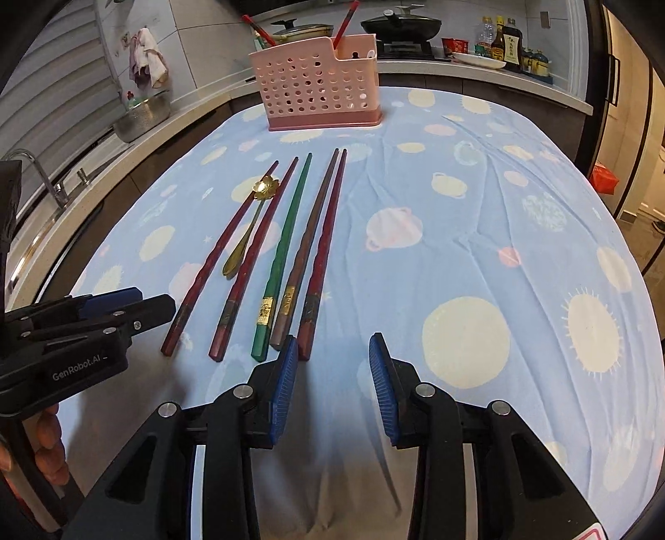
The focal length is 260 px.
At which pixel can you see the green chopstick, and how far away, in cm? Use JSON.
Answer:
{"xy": [282, 254], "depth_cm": 17.9}

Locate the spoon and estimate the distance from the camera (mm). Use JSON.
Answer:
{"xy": [245, 237], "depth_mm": 200}

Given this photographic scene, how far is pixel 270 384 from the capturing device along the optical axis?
0.083 meters

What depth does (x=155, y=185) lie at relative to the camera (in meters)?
0.336

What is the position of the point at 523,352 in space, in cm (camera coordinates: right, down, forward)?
(10.4, 4.0, 11.0)

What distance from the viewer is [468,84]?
0.537 metres

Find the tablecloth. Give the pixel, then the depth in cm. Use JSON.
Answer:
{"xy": [498, 232], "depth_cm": 16.4}

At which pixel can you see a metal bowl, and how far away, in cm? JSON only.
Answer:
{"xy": [143, 116], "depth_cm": 54.4}

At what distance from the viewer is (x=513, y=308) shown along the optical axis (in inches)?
4.99

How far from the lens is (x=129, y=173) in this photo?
1.426 ft

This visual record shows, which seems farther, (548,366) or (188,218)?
(188,218)

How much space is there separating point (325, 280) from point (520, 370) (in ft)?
0.421

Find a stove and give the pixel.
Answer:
(407, 52)

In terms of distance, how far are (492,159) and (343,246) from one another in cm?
21.7

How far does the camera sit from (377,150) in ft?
0.862

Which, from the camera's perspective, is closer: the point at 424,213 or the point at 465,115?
the point at 424,213

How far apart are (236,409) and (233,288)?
0.360 feet

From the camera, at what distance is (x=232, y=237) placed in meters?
0.202

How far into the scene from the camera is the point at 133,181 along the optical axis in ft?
1.488

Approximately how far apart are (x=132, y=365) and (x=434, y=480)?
0.198m

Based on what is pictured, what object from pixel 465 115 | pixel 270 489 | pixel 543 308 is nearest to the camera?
pixel 270 489

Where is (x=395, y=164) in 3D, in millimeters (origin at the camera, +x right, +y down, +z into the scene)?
(62, -116, 237)

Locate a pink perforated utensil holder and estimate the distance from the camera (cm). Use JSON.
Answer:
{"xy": [318, 83], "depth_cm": 28.3}
